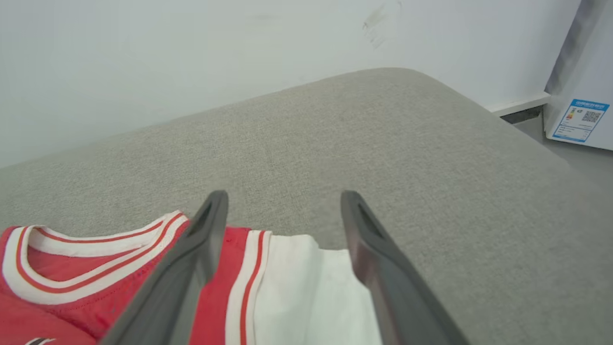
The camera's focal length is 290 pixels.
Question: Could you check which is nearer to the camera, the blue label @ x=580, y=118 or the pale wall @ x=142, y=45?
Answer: pale wall

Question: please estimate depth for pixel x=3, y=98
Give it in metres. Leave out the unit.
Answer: 0.444

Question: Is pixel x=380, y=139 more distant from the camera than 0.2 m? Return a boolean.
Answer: True

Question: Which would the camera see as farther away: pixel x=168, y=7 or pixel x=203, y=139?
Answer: pixel x=168, y=7

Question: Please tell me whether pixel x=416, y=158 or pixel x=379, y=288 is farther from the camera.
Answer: pixel x=416, y=158

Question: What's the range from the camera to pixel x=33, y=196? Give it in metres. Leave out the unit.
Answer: 0.289

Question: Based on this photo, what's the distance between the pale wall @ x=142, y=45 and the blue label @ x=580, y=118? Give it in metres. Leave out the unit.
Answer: 0.945

